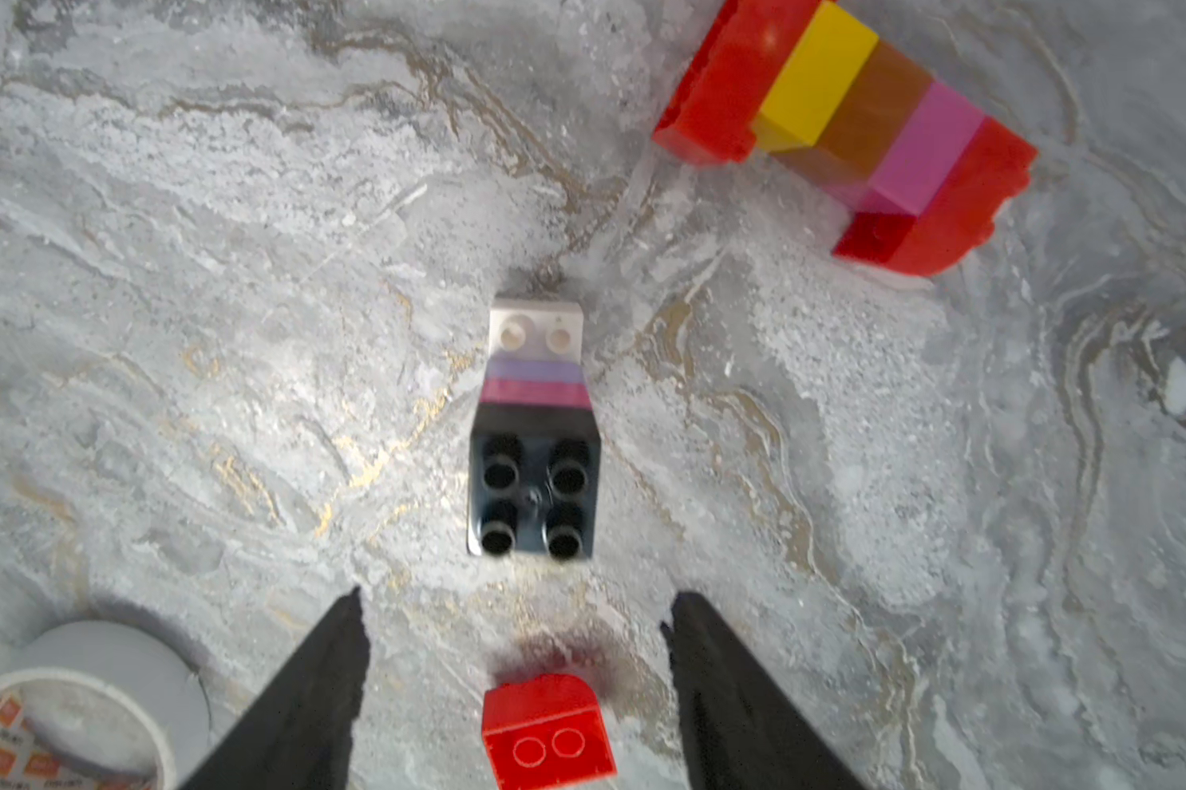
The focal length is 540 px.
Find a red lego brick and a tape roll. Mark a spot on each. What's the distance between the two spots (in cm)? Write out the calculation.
Red lego brick: pixel (544, 732), depth ≈ 21.7 cm
Tape roll: pixel (92, 665), depth ≈ 20.9 cm
Offset across the image ≈ 17.9 cm
Depth offset = 21.7 - 20.9 = 0.8 cm
Distance = sqrt(offset across the image^2 + depth offset^2) = sqrt(17.9^2 + 0.8^2) = 17.9 cm
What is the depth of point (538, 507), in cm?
13.1
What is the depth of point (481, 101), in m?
0.185
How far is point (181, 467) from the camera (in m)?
0.212
